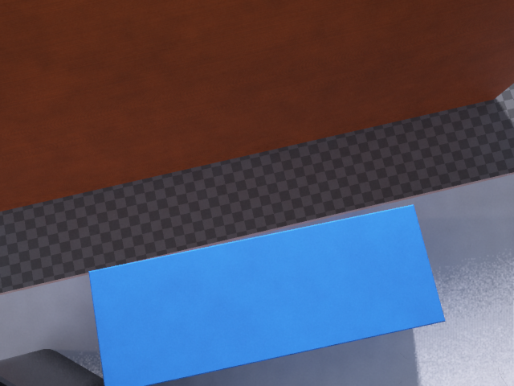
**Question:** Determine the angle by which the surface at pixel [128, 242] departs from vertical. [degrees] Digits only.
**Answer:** 90

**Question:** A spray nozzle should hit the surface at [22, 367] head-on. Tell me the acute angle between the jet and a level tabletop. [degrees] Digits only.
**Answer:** 0

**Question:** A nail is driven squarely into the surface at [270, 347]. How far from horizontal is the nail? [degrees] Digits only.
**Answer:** 90

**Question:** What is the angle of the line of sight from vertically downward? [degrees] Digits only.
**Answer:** 11

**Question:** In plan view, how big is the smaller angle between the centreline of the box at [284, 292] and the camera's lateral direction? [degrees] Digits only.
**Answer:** 12

